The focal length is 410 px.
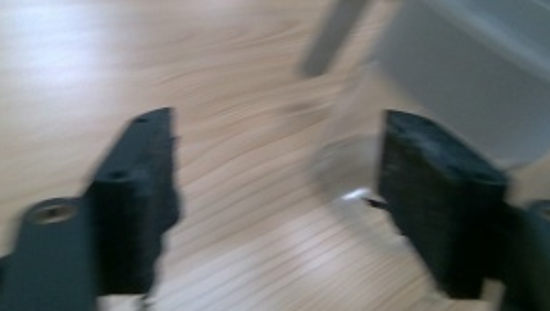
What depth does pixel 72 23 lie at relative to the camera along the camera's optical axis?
0.757ft

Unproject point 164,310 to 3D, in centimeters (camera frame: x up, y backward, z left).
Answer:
(-5.3, -14.1, 3.8)

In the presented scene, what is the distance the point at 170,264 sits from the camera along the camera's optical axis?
6.02 inches

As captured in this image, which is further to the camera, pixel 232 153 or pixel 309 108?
pixel 309 108

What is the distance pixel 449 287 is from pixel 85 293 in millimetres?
64

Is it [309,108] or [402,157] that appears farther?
[309,108]

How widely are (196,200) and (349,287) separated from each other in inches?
2.88

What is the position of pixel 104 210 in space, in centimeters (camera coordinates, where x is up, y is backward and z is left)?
(-1.0, -7.0, 3.0)

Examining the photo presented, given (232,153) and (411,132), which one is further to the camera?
(232,153)

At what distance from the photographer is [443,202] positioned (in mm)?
78

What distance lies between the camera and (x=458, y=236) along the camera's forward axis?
0.076m

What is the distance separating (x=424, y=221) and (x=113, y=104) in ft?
0.534

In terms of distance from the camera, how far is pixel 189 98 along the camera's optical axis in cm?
22.1

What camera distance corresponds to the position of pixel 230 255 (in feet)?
0.542

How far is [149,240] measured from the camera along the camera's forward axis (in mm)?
76

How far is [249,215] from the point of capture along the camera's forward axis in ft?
0.597

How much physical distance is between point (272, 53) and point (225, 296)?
0.180 metres
